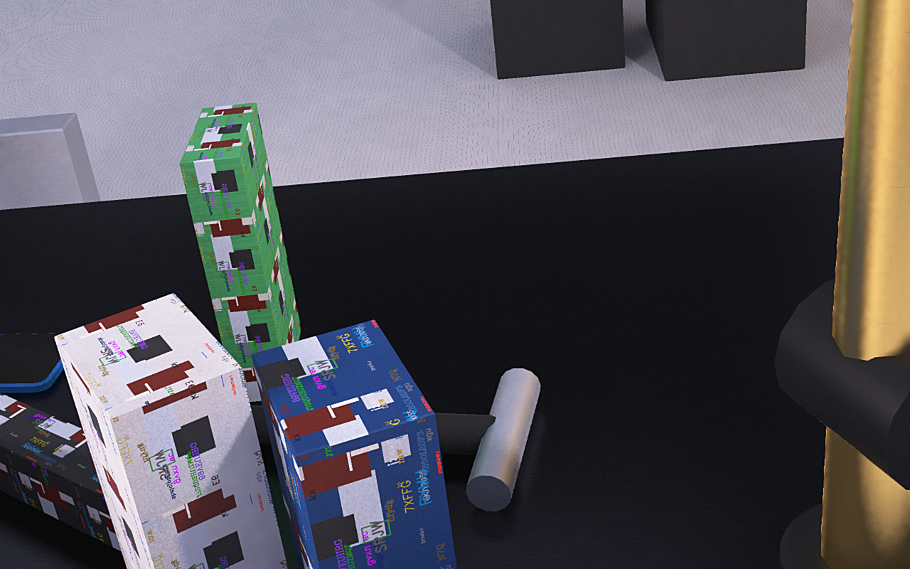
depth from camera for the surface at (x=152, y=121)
3128mm

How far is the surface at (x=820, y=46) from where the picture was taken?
3078mm

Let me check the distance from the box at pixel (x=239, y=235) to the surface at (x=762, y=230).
429mm

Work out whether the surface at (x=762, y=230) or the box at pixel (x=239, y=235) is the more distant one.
the surface at (x=762, y=230)

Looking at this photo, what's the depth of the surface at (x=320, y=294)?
978mm

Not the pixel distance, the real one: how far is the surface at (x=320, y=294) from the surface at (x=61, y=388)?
206mm

